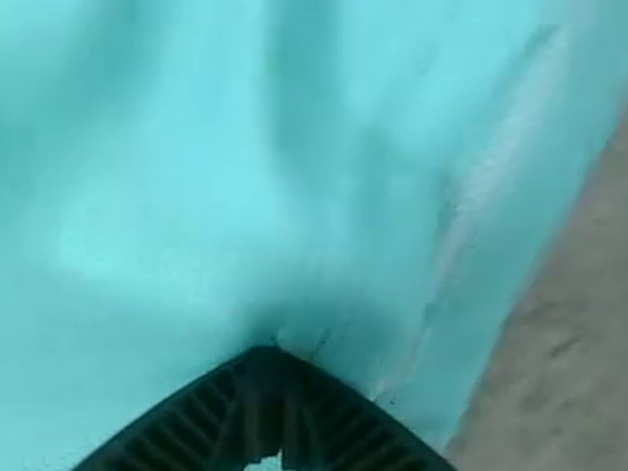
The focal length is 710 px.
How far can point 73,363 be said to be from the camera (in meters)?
0.120

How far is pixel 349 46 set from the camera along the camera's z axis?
0.107 metres

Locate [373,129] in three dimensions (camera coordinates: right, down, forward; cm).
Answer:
(0.9, -1.6, 11.1)

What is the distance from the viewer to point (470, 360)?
0.119 metres

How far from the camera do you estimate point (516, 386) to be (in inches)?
4.76

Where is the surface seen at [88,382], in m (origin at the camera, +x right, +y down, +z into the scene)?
(-0.038, 0.025, 0.121)

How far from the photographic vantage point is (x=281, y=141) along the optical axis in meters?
0.112

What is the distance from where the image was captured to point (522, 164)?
0.112m

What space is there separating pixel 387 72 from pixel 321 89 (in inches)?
0.41

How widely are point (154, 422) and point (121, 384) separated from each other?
18mm

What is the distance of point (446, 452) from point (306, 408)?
0.030 m

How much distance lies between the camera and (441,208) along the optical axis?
11.2 cm

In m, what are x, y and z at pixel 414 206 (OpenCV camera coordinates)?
(0.016, -0.005, 0.113)

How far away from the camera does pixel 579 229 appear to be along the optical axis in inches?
4.50

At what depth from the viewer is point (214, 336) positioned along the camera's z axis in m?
0.121

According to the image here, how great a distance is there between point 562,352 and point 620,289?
0.047 ft

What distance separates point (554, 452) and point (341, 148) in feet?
0.214

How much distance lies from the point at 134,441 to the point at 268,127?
5.0 cm
